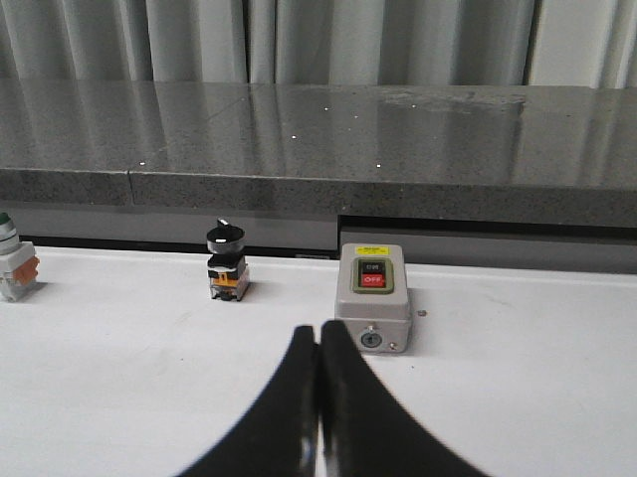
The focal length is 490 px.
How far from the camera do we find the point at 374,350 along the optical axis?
1.285ft

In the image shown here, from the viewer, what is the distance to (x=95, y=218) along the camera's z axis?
1.834 ft

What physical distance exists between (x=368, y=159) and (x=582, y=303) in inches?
10.31

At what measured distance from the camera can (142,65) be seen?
1.121 meters

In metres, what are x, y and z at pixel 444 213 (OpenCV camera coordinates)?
(0.130, -0.014, 0.494)

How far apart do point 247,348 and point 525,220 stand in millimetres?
295

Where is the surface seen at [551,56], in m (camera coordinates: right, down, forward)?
(0.479, -0.347, 1.002)

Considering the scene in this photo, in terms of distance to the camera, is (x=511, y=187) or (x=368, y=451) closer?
(x=368, y=451)

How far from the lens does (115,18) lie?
1.098m

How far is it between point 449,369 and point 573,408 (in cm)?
8.6

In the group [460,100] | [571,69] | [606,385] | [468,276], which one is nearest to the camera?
[606,385]

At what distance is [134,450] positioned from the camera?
12.39 inches

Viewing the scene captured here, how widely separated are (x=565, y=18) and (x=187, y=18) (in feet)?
2.559

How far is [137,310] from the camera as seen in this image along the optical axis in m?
0.457

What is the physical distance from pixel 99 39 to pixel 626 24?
1.105 metres

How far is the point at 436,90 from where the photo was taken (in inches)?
39.39

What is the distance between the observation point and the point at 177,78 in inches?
44.41

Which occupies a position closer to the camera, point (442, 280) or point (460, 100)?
point (442, 280)

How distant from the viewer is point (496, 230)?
51.6cm

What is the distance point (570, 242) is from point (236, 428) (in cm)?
51.4

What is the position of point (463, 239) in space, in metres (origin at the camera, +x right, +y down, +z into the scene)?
(0.157, 0.014, 0.522)

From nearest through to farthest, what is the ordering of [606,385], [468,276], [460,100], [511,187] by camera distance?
[606,385] < [511,187] < [468,276] < [460,100]

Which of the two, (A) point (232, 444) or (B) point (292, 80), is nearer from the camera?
(A) point (232, 444)
